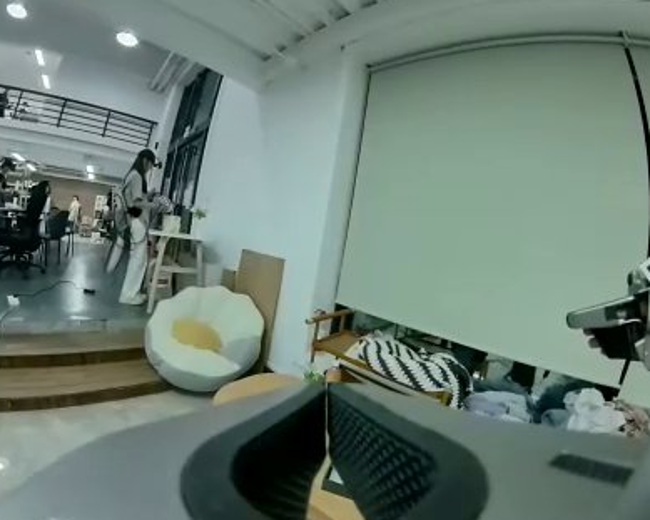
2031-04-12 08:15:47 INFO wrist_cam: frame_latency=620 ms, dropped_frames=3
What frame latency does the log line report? 620 ms
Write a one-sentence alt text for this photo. A wide-angle view from a gripper shows a bright open workspace with a flower-shaped seat, a large lowered blind, and a person standing at a small table in the background.
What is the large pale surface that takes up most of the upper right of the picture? A pulled-down roller blind
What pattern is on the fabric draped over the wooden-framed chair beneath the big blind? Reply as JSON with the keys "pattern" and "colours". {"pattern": "zigzag stripes", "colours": ["black", "white"]}
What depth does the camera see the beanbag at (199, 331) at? It's roughly 1.79 meters from the lens.
